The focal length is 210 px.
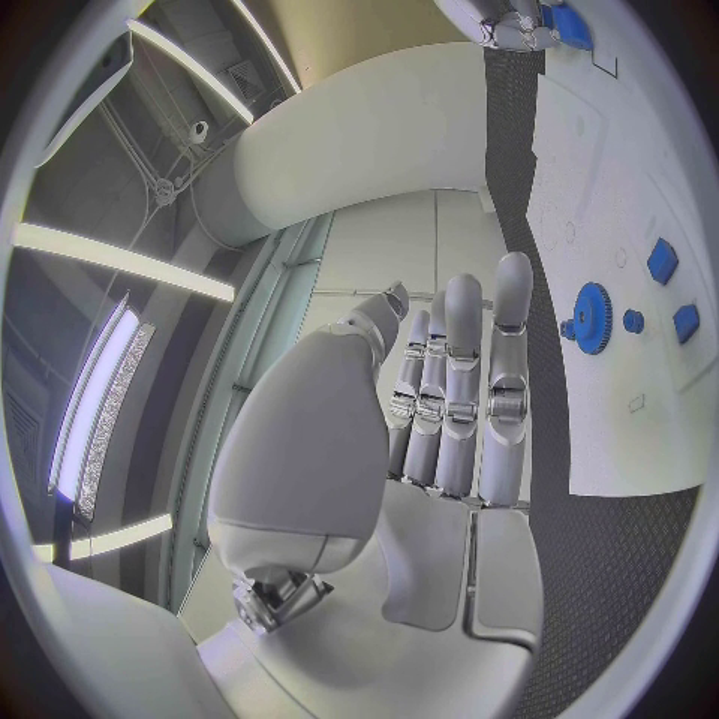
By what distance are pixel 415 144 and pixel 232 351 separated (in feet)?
6.206

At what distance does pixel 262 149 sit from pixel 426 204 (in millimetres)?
1214

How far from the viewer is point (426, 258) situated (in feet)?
4.010

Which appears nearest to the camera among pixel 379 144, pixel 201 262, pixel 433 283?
pixel 379 144

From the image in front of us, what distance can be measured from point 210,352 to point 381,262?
1541 mm

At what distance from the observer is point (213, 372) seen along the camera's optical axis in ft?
5.061

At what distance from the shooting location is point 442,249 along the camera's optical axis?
1.198 m

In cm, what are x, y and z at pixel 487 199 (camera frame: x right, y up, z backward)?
(80.2, 82.8, -100.6)

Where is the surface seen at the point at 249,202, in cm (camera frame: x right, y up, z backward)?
(-88.8, 98.9, -126.4)

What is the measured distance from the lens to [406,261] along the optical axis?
4.166ft

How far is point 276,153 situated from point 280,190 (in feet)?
0.751

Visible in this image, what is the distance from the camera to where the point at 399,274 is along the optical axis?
126.0 cm

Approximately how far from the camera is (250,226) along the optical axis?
145.4 centimetres

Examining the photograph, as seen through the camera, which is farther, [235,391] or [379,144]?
[235,391]

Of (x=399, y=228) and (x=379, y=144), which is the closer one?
(x=379, y=144)

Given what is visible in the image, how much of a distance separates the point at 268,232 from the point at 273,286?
0.504 meters

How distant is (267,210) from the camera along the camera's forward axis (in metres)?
1.302

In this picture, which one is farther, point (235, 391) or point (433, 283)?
point (235, 391)

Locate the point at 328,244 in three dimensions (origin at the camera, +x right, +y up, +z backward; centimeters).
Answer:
(-28.5, 77.7, -158.3)

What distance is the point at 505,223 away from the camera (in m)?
0.385

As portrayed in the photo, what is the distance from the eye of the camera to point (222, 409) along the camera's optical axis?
161.3 centimetres

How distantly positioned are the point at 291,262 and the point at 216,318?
882 millimetres

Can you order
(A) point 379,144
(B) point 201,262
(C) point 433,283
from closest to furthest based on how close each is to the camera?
1. (A) point 379,144
2. (C) point 433,283
3. (B) point 201,262
